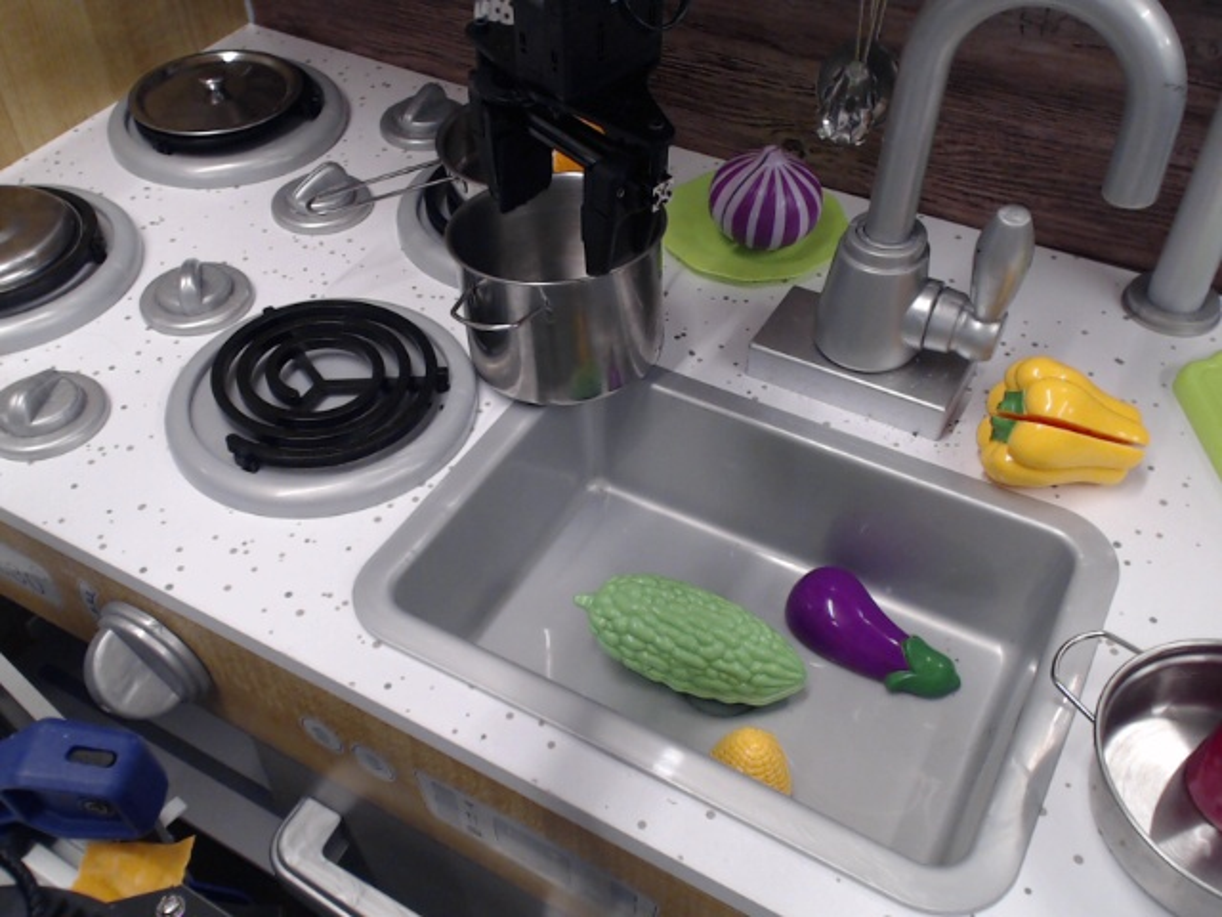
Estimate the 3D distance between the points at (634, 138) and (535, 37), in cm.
4.8
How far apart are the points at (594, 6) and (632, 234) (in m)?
0.086
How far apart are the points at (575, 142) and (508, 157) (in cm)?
4.5
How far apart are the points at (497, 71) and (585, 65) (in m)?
0.053
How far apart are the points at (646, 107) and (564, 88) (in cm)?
2.9
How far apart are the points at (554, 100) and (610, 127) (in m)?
0.024
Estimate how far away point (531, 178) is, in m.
0.468
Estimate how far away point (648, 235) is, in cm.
43.7
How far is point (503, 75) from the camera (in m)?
0.430
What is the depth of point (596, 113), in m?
0.394
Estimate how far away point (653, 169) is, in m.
0.395
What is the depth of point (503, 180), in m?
0.456
